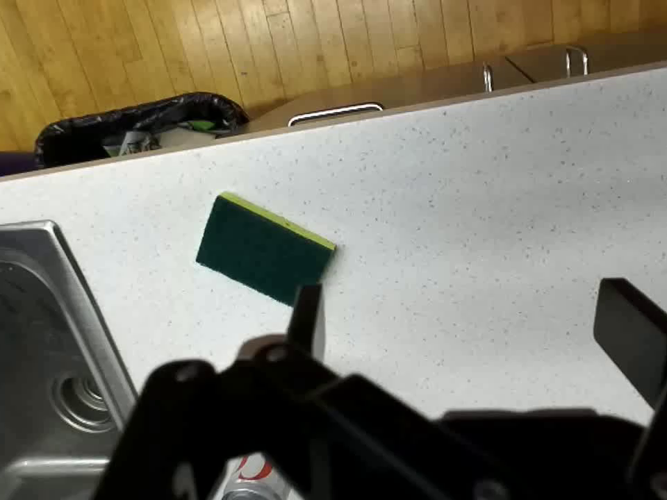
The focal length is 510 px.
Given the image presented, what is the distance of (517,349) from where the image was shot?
454 mm

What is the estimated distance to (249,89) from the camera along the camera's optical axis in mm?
1293

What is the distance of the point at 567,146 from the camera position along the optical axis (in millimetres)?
372

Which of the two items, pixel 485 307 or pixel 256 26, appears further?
pixel 256 26

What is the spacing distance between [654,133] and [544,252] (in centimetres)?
11.9

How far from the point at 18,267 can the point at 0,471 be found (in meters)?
0.49

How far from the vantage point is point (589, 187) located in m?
0.38

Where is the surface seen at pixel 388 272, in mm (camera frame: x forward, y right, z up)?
(450, 50, -20)

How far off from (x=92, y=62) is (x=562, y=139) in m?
1.32

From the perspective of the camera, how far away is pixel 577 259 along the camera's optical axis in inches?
16.00

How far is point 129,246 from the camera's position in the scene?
0.50m

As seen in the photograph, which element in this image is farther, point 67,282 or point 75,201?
point 67,282

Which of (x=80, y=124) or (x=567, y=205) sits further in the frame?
(x=80, y=124)

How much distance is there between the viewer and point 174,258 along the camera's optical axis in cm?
49.3

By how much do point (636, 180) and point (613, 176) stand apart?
0.02 m

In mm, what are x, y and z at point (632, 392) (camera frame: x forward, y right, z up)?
(446, 272, -130)

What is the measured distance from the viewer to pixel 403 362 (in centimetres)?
48.7

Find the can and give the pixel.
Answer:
[255, 479]
